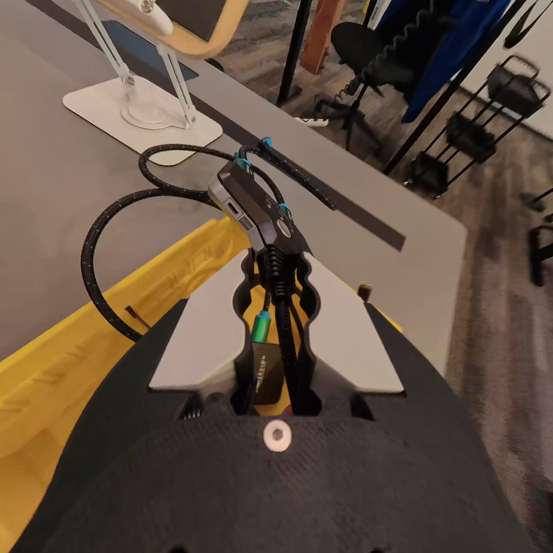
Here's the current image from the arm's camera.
Distance of pixel 395,347 relative to pixel 71,96 in cm? Tell me briefly. They're about 60.1 centimeters apart.
Distance from camera to pixel 27,482: does it exceed 10 centimeters? Yes.
quick q: pixel 460,231 farther from cam than pixel 364,293? Yes.
